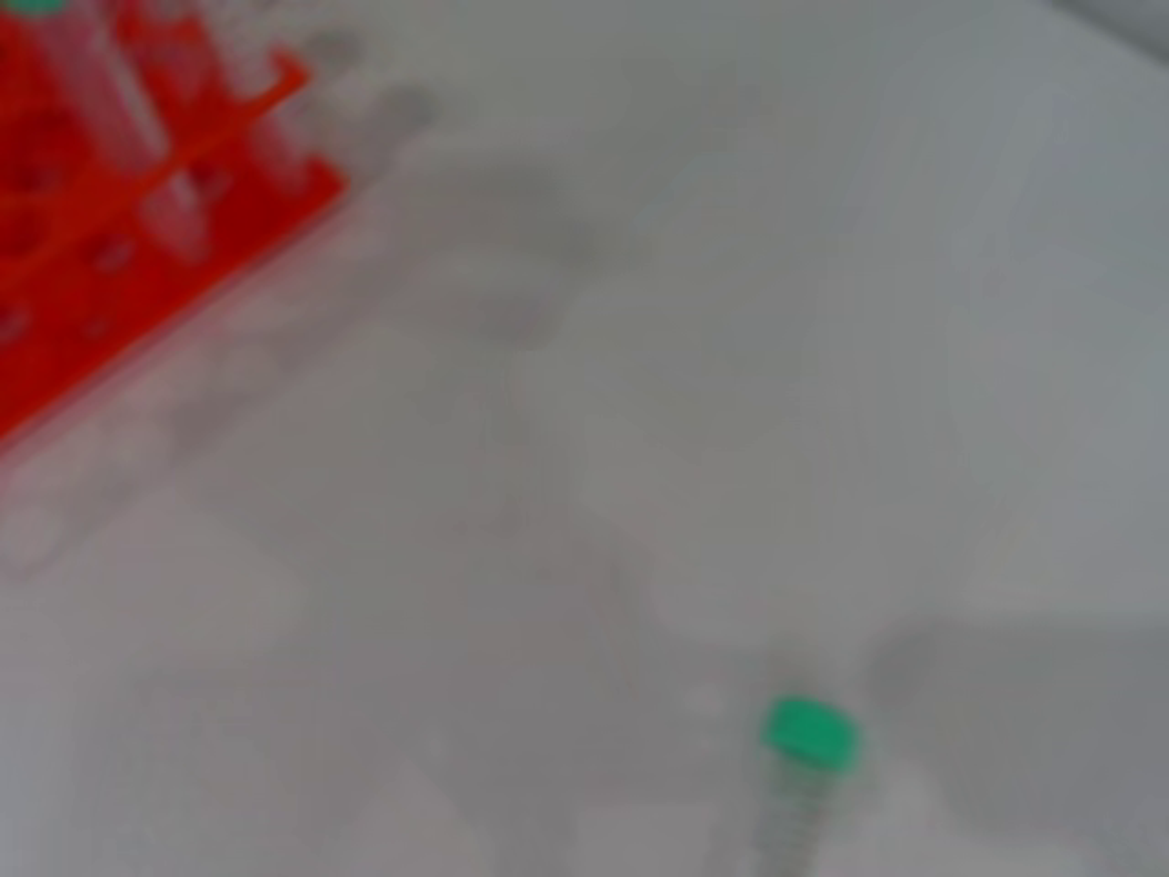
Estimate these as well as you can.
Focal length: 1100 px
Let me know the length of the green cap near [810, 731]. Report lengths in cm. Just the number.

2.3

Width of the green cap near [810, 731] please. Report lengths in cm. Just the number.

1.5

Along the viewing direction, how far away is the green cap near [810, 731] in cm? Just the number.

27.2

